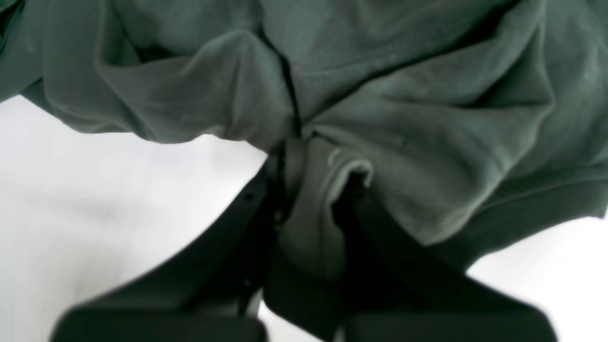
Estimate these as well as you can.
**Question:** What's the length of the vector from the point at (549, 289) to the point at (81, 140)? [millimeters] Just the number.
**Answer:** 330

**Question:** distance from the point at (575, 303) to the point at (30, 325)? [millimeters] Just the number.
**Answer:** 392

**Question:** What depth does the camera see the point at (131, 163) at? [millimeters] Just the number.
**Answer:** 174

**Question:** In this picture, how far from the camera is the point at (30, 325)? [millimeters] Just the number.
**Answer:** 192

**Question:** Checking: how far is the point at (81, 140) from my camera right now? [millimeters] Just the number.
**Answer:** 174

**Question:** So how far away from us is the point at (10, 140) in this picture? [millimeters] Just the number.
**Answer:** 174

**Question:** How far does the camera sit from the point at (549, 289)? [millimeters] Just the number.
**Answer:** 172

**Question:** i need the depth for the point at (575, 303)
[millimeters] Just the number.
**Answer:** 171

